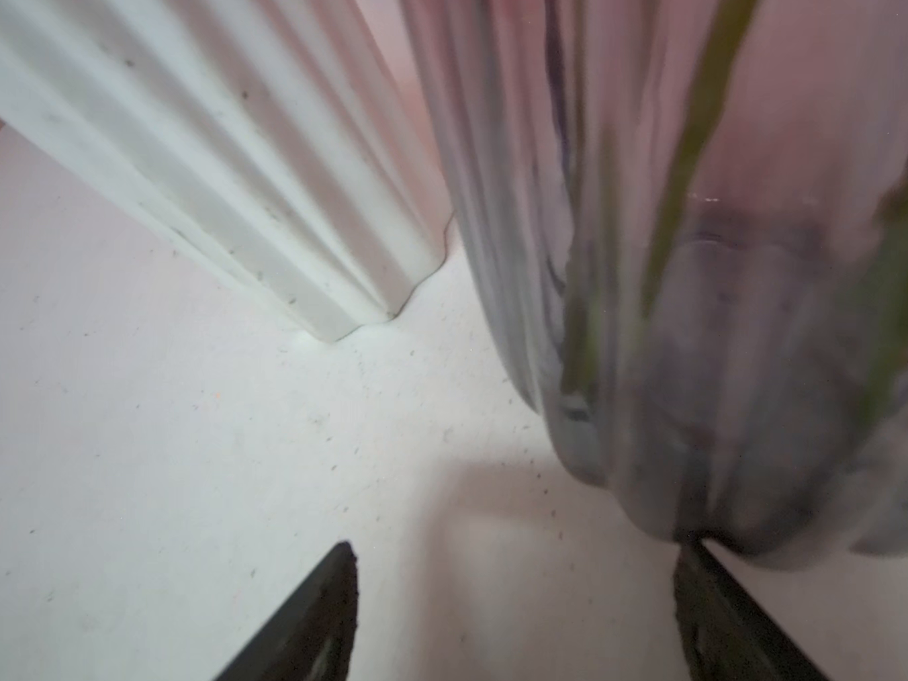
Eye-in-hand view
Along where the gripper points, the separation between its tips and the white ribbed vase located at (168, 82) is 3.1 cm.
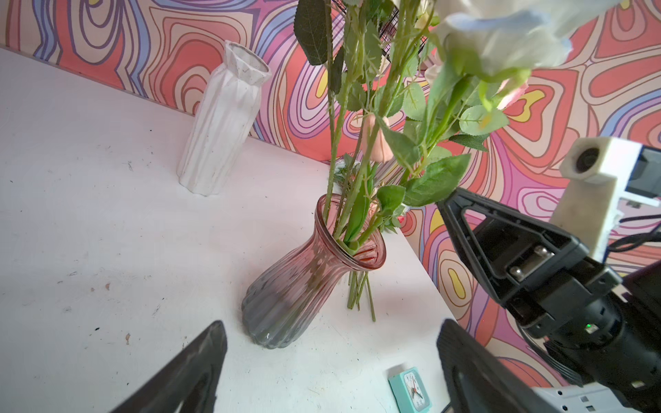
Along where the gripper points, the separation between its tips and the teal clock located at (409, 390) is 16.1 cm.
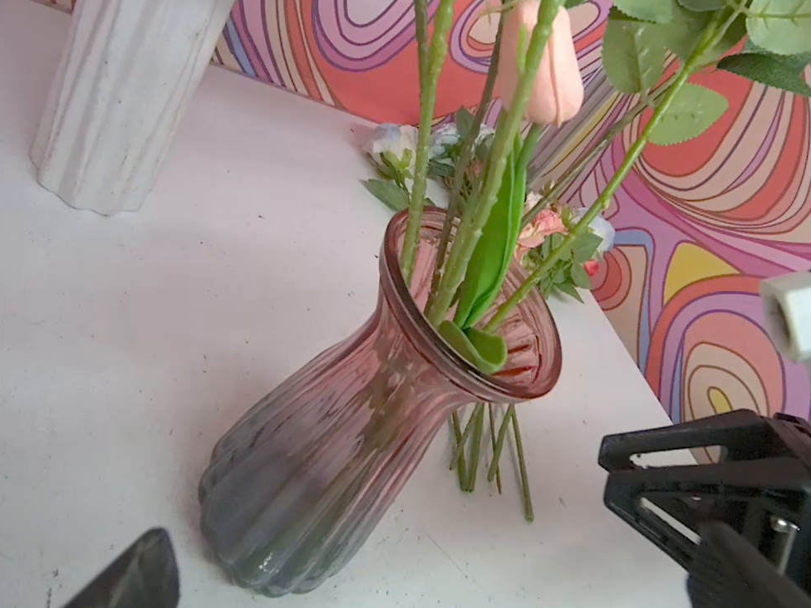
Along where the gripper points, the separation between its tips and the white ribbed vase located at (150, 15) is 29.2 cm.
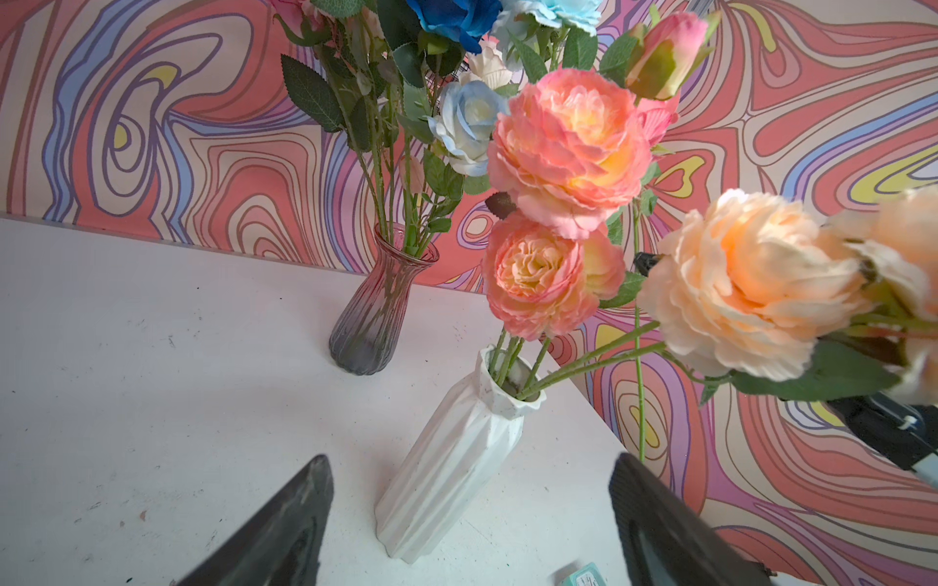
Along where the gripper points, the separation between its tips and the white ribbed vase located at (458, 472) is 13.6 cm.
